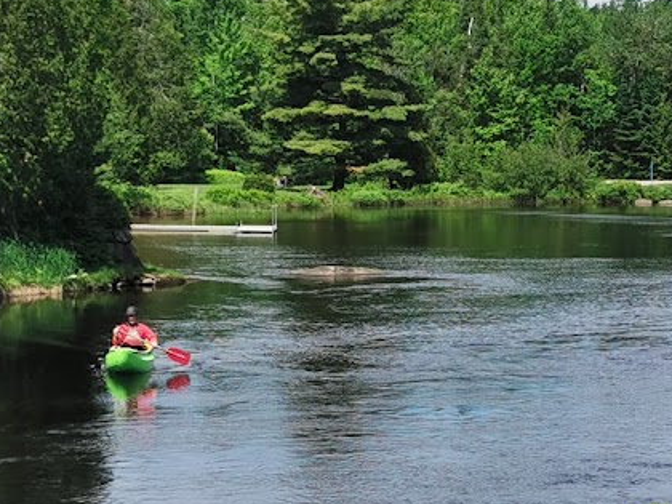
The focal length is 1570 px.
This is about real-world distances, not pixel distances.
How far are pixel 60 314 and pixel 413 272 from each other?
18673 millimetres

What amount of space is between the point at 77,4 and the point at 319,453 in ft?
150

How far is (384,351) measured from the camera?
144 ft

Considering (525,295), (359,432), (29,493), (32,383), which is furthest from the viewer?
(525,295)

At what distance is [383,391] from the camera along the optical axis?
37.5 metres

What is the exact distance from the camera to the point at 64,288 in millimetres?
57692

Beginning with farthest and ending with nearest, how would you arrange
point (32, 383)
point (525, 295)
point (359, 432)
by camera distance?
point (525, 295) → point (32, 383) → point (359, 432)

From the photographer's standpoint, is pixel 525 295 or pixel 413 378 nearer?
pixel 413 378

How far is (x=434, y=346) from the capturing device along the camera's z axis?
4463 cm

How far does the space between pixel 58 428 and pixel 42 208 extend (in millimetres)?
28366

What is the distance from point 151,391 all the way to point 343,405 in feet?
16.2

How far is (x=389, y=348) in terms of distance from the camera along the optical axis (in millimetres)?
44423

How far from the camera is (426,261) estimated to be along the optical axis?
7153 centimetres

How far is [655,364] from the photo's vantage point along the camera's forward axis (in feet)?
136

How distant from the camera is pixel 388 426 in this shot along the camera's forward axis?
3315cm

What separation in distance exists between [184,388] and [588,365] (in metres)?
10.8

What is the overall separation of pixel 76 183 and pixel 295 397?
25860mm

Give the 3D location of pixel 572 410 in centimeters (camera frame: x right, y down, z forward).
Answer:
(529, 355, 3491)

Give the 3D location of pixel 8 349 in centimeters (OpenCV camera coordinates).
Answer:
(-908, 273, 4391)

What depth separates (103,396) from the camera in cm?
3707

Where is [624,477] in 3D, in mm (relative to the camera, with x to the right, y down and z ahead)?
(5211, 4069, 27996)

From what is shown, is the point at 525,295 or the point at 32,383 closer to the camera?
the point at 32,383
